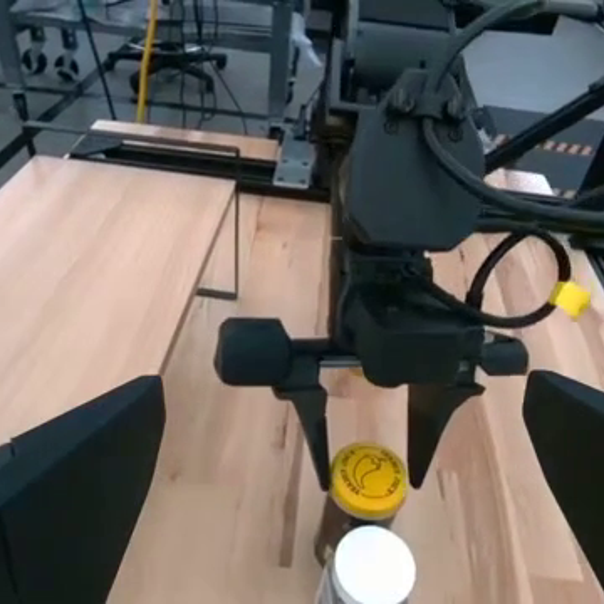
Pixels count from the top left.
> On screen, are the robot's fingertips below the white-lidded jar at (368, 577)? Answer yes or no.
No
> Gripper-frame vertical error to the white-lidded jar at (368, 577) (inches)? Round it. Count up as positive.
-7
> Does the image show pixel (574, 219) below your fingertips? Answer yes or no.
No
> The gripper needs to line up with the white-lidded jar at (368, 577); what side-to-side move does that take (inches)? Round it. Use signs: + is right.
+1
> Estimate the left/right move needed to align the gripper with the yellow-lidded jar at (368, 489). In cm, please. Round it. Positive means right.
+3
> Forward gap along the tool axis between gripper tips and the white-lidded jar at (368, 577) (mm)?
128
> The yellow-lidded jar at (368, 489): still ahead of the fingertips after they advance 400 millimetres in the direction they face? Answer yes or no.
No
